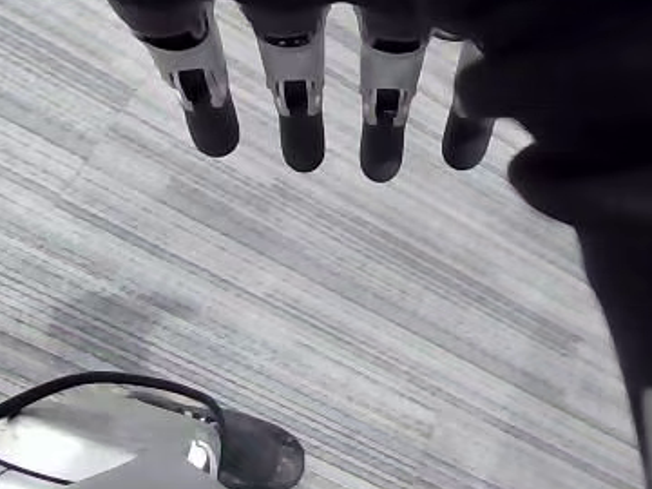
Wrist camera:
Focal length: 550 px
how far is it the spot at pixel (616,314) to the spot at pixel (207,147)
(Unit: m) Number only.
0.137
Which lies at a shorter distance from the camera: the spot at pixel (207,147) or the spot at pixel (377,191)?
spot at pixel (207,147)
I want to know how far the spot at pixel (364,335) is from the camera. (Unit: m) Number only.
0.614
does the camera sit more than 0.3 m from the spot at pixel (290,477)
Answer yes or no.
Yes
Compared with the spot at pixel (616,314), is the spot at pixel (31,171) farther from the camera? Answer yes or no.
Yes
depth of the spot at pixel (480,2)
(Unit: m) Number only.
0.052
